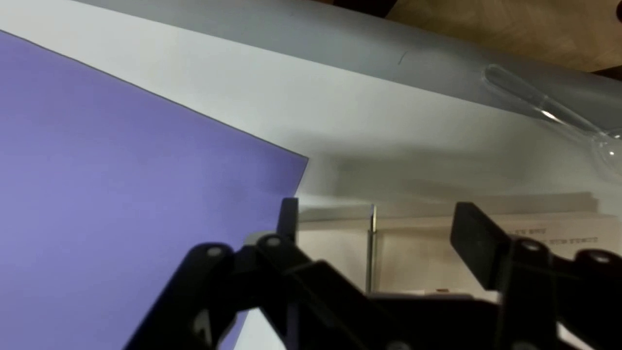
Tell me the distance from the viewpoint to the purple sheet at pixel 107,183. 20.6 centimeters
